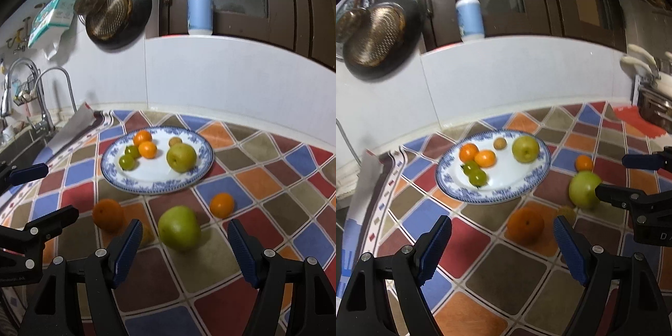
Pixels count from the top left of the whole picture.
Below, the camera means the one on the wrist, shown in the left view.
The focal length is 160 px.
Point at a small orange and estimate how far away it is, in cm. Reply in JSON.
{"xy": [222, 205], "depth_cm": 19.6}
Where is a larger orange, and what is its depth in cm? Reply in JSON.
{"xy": [108, 214], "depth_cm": 17.0}
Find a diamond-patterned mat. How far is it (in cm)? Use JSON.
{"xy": [257, 181], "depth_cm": 26.4}
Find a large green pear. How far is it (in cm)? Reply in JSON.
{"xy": [179, 228], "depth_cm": 15.0}
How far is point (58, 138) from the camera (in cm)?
35.1
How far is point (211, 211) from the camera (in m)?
0.203
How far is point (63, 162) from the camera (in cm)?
29.9
